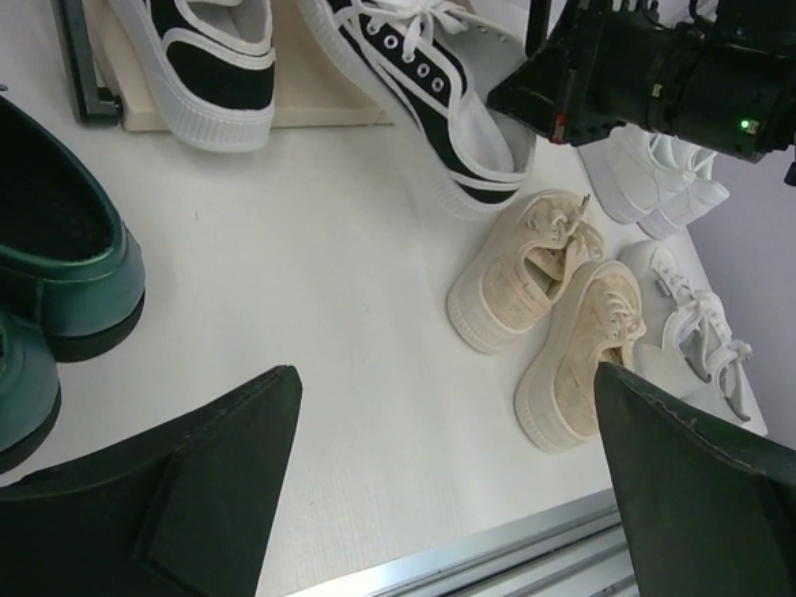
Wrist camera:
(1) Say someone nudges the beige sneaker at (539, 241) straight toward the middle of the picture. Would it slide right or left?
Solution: left
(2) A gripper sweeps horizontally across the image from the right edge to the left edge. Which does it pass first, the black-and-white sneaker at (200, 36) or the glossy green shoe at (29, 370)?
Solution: the black-and-white sneaker
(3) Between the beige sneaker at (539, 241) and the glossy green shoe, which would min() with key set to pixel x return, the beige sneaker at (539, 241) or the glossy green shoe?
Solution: the glossy green shoe
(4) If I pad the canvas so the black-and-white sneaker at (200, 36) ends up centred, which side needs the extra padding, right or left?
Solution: left
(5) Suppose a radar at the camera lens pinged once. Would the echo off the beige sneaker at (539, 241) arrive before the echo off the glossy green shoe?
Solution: no
